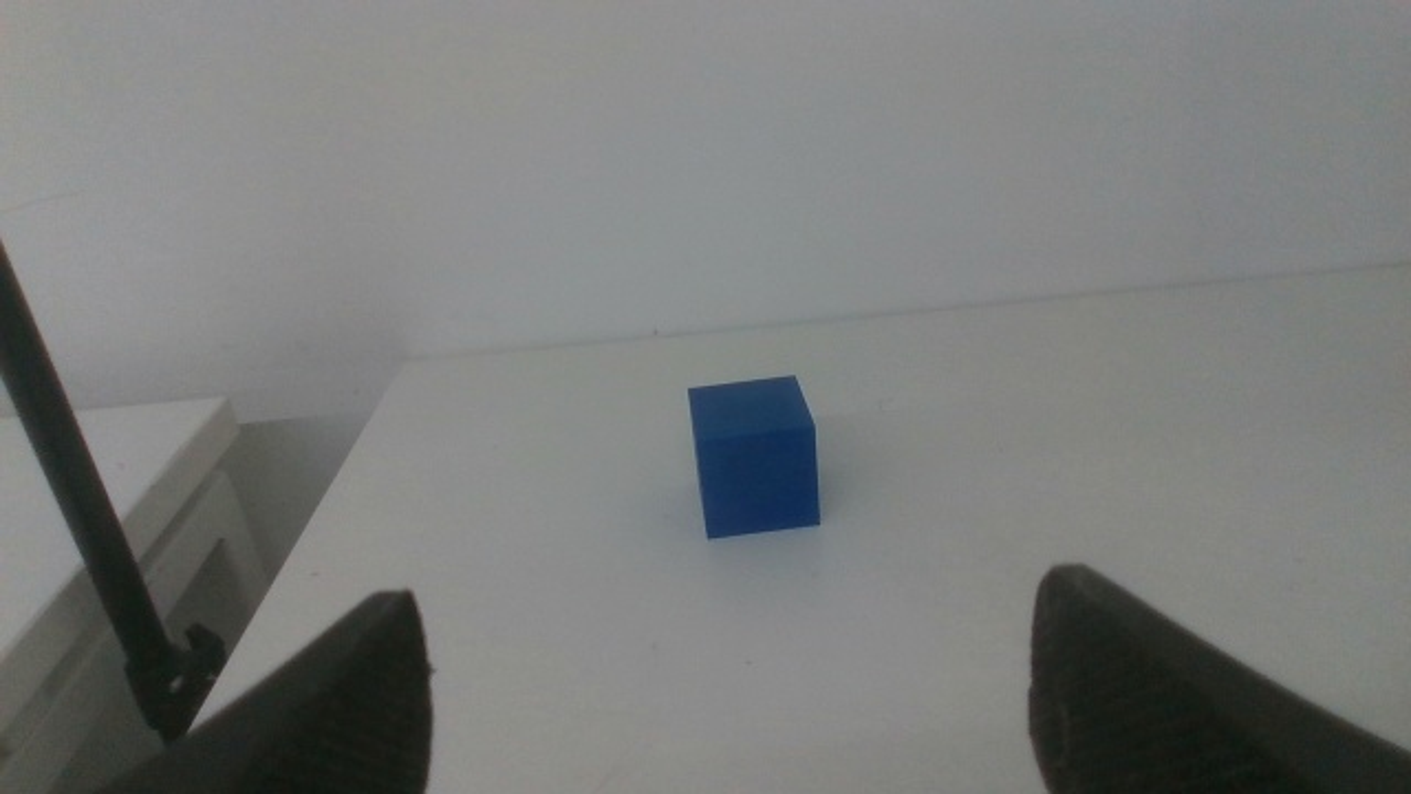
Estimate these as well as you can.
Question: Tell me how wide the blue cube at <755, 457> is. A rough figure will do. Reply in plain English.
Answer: roughly 5 centimetres

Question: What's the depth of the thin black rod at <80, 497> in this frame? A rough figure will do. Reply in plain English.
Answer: I'd estimate 41 centimetres.

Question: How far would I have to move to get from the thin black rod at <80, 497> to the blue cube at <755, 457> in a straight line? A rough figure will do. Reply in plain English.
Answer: Best guess: 28 centimetres.

